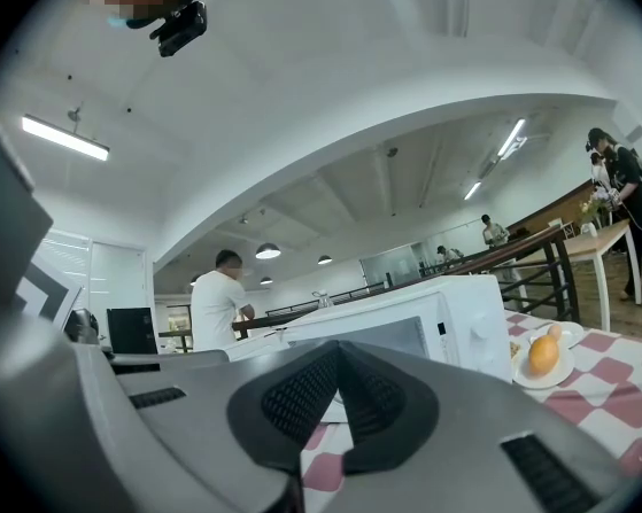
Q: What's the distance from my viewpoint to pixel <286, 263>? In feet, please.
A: 15 feet
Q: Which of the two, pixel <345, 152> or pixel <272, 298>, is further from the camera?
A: Pixel <272, 298>
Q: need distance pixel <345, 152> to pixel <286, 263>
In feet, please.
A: 12 feet
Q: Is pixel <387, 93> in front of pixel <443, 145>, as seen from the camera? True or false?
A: True
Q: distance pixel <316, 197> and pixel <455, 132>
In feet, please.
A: 9 feet
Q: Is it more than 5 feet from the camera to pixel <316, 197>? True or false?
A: True
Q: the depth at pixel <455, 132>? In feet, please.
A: 7 feet
